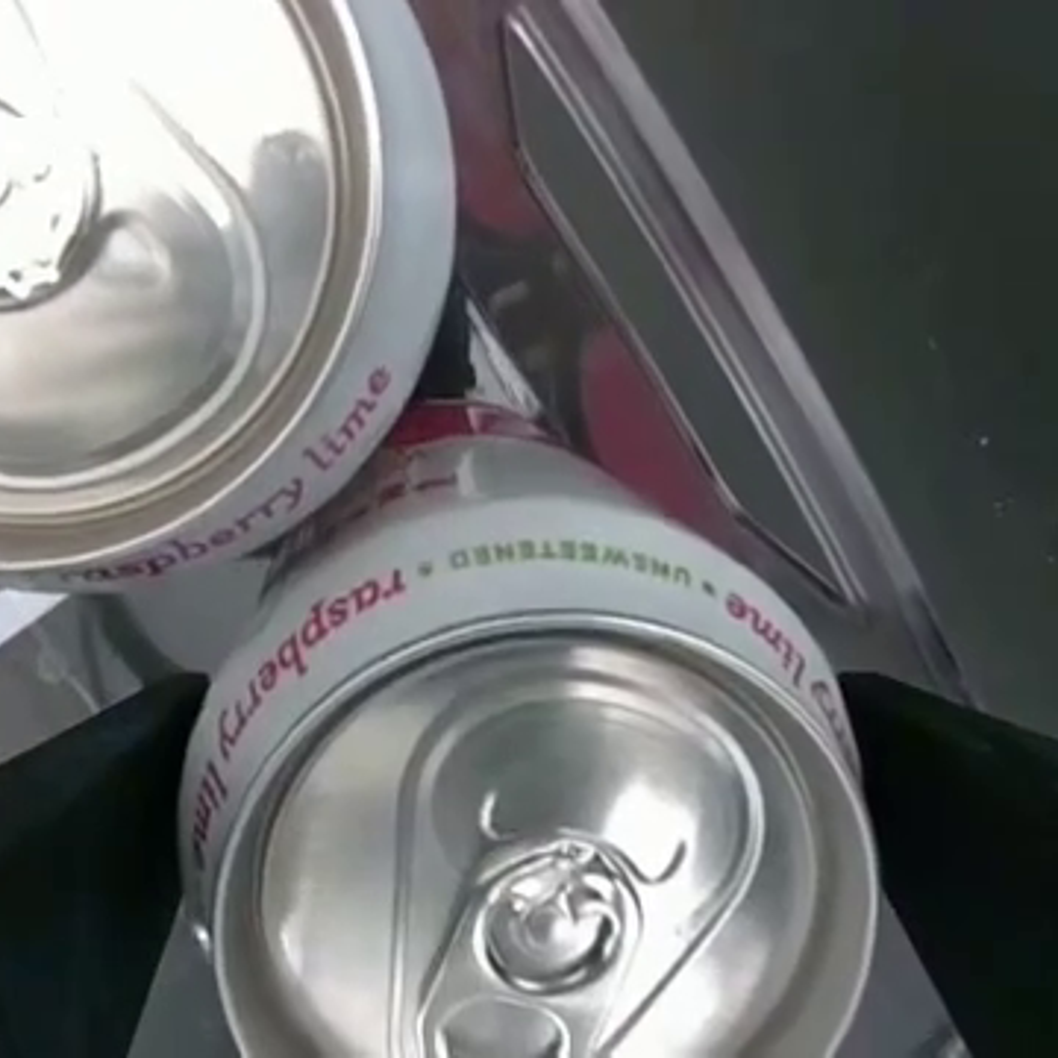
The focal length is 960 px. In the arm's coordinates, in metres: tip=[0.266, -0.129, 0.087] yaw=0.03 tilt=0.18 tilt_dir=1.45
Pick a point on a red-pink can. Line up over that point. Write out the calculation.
Red-pink can: at (536, 853)
Spot straight below the gripper: (525, 695)
Error right in the image ~ -0.001 m
Error up in the image ~ -0.007 m
Image right, in the arm's axes = (cos(yaw), sin(yaw)) = (cos(0.03), sin(0.03)) = (1.000, 0.030)
Image up, in the arm's axes = (-sin(yaw), cos(yaw)) = (-0.030, 1.000)
Move = error right * image right + error up * image up = -0.001 * (1.000, 0.030) + (-0.007) * (-0.030, 1.000) = (-0.001, -0.007) m
New position = tip + move = (0.266, -0.129) + (-0.001, -0.007) = (0.265, -0.136) m
Length of the move = sqrt((-0.001)**2 + (-0.007)**2) = 0.007 m
Lined up already (within 0.02 m)? 0.007 < 0.02, so yes
